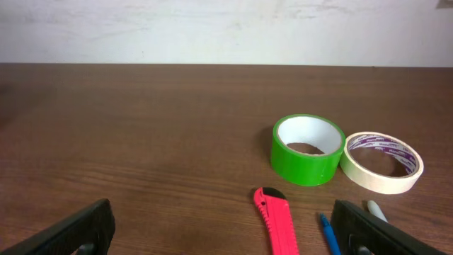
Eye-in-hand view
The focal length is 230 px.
If this photo were printed across a two-page spread, which page would the green tape roll at (x=307, y=169) be on, right or left? Answer in JSON.
Answer: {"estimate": "right"}
Is a rightward move in the image the correct choice for getting from the green tape roll at (x=307, y=169) to the white tape roll at (x=384, y=184)? Answer in JSON.
Answer: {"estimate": "yes"}
